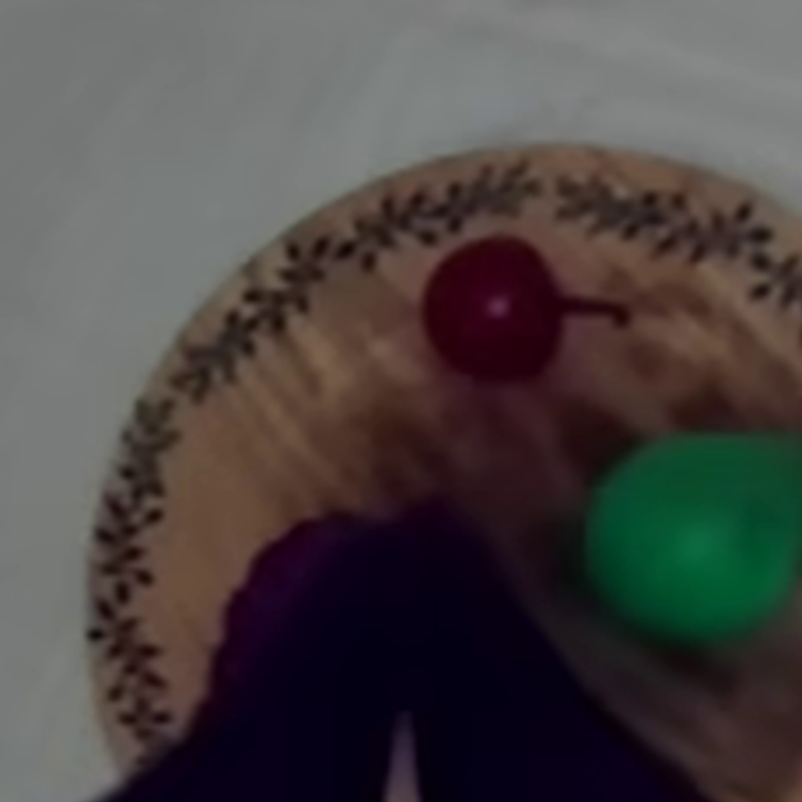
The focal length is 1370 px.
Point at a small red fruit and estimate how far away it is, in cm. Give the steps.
Pixel: (495, 295)
Opposite edges: (472, 377), (548, 268)
Size in the image = √((548 − 472)² + (377 − 268)²) = 133 px
True size ≈ 4.4 cm
Distance = focal length × true size ÷ size in the image = 1370 × 4.4 ÷ 133 = 45.3 cm
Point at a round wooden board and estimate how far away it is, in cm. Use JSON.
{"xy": [306, 415], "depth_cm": 47.5}
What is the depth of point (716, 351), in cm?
44.4
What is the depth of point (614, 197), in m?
0.463
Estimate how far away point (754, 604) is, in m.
0.377
